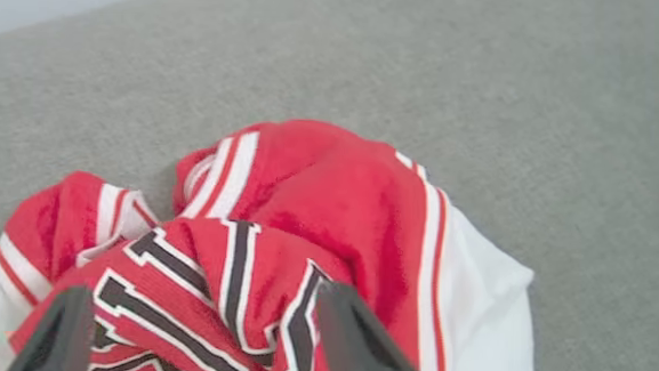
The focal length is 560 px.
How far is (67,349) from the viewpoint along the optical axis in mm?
80

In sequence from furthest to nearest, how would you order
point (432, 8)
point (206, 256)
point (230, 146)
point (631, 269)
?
point (432, 8) > point (631, 269) > point (230, 146) > point (206, 256)

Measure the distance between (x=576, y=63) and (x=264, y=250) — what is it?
0.947ft

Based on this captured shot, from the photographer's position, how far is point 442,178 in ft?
1.046

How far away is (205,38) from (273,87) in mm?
58

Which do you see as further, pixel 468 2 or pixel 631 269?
pixel 468 2

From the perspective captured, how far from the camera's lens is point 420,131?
1.096ft

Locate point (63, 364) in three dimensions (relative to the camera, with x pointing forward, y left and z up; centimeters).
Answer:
(7.7, 3.9, -2.7)

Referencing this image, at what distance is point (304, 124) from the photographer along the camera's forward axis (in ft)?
0.881

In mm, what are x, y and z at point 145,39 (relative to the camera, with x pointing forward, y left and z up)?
(340, 114, 92)

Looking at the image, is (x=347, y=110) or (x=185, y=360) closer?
(x=185, y=360)

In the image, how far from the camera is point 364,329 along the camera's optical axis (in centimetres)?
8.9

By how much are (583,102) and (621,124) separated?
0.083 ft

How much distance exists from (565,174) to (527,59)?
8.5cm

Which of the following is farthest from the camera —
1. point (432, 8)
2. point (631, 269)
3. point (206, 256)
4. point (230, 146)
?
point (432, 8)

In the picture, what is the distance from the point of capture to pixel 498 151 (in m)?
0.339

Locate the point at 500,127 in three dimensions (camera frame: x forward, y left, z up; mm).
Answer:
(349, -95, 33)

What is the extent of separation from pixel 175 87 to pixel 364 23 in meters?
0.134

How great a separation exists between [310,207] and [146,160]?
113 mm

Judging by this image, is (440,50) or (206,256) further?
(440,50)

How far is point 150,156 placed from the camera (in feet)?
0.946

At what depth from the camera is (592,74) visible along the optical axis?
391 mm

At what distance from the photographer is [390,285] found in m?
0.217
